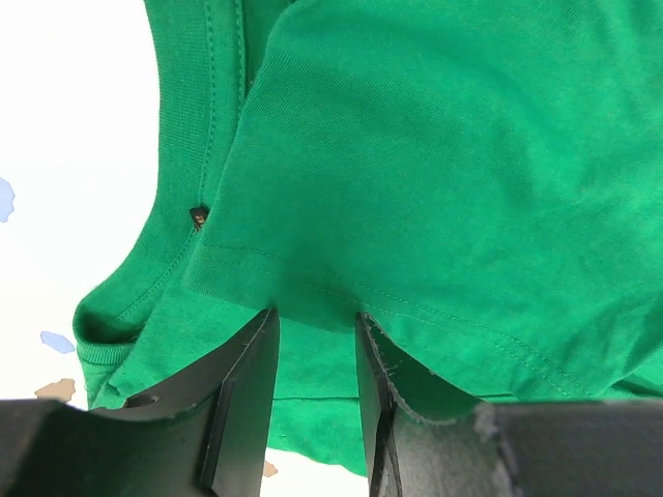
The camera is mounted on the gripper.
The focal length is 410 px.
Compute the depth of the bright green soft-fabric t-shirt seen at (435, 155) in camera coordinates. (Unit: cm) A rough figure will do. 13 centimeters.
So how far away from us is pixel (94, 386) in this picture? (Unit: cm) A rough figure will do. 18 centimeters.
Distance of pixel (444, 144) from camera < 19 centimeters? Yes or no? Yes.
the depth at pixel (164, 244)? (Unit: cm) A rough figure will do. 15 centimeters.
How far is the bright green soft-fabric t-shirt seen at (435, 155) located from pixel (164, 244)? (Unit: cm) A rough figure will do. 10 centimeters.
Pixel (553, 232) — depth? (Unit: cm) A rough figure will do. 15 centimeters.
